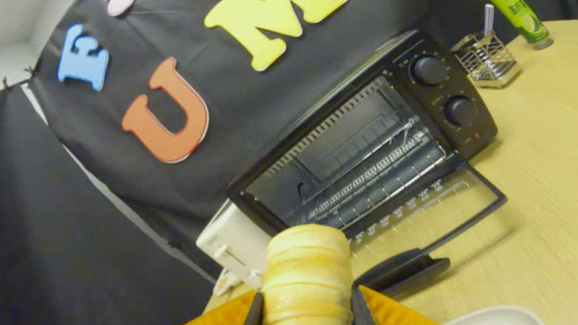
Estimate depth: the surface at column 322, row 40. Answer in a sentence.
Answer: The photo places the surface at column 322, row 40 at a depth of 680 mm.
Estimate depth: the green bottle at column 517, row 12. Answer in a sentence.
Answer: The photo places the green bottle at column 517, row 12 at a depth of 312 mm.
Estimate depth: the surface at column 494, row 0. Answer in a sentence.
Answer: The photo places the surface at column 494, row 0 at a depth of 334 mm.
Estimate depth: the pale ridged bread roll at column 308, row 290. Answer in a sentence.
Answer: The photo places the pale ridged bread roll at column 308, row 290 at a depth of 123 mm.
Estimate depth: the surface at column 429, row 215. Answer in a sentence.
Answer: The photo places the surface at column 429, row 215 at a depth of 294 mm.
Estimate depth: the surface at column 167, row 47. Answer in a sentence.
Answer: The photo places the surface at column 167, row 47 at a depth of 810 mm.
